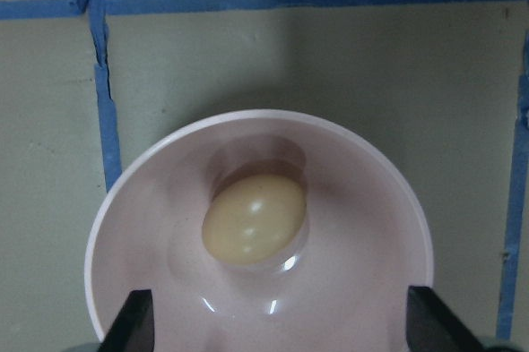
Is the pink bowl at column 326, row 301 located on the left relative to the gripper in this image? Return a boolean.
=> False
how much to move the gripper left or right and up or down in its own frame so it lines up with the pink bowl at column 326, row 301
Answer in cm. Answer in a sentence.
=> The sideways and vertical offset from the gripper's axis to the pink bowl at column 326, row 301 is 3.1 cm to the right and 3.1 cm down.
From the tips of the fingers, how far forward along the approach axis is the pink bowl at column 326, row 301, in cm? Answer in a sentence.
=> Ignoring sideways offset, the pink bowl at column 326, row 301 is ahead of the fingertips along the tool axis by 6.1 cm.
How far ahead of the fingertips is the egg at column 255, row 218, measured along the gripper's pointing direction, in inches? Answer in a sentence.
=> Along the gripper's pointing direction, the egg at column 255, row 218 lies ahead of the fingertips by 1.9 in.
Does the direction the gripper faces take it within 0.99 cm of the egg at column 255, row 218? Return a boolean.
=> False
